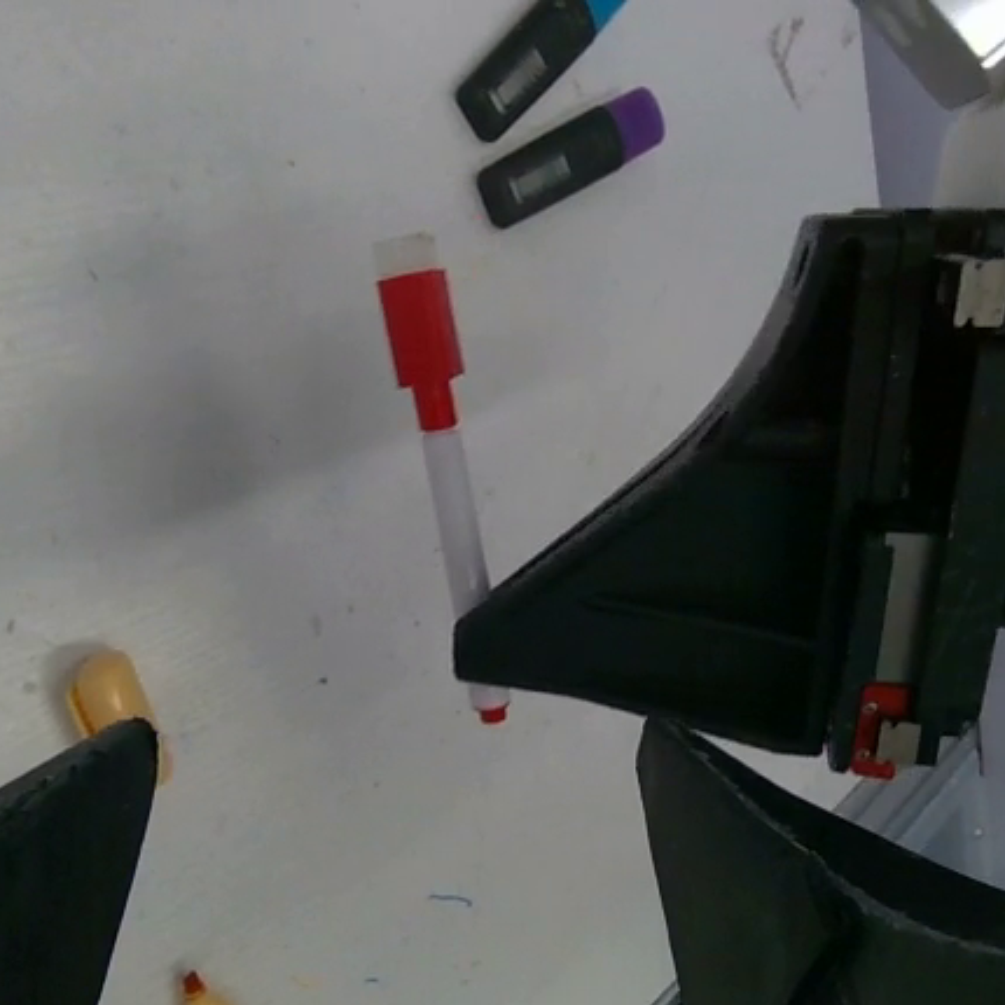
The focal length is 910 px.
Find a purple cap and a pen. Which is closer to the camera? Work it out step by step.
Purple cap: at (634, 111), depth ≈ 38.6 cm
Pen: at (412, 279), depth ≈ 18.7 cm
Comparison: 18.7 < 38.6
Answer: pen
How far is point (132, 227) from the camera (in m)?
0.270
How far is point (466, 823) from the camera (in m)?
0.373
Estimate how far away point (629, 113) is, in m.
0.384
